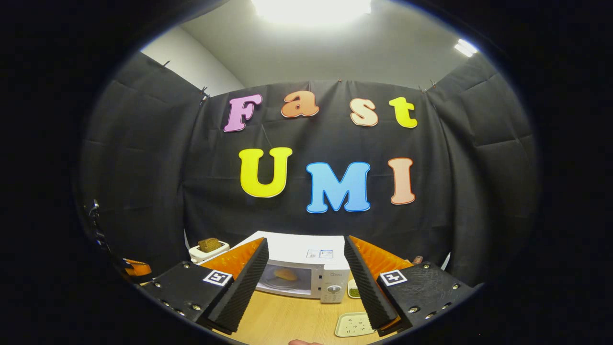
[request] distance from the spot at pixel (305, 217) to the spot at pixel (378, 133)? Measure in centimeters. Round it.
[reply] Around 68 centimeters.
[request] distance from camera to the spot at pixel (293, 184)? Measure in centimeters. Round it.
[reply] Around 80 centimeters.
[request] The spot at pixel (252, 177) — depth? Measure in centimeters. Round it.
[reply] Around 81 centimeters.
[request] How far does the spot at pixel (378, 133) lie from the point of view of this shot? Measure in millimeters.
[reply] Around 798 millimeters.
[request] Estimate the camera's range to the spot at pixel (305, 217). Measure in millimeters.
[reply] Around 776 millimeters.
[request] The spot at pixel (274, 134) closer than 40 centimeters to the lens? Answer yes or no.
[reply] No.
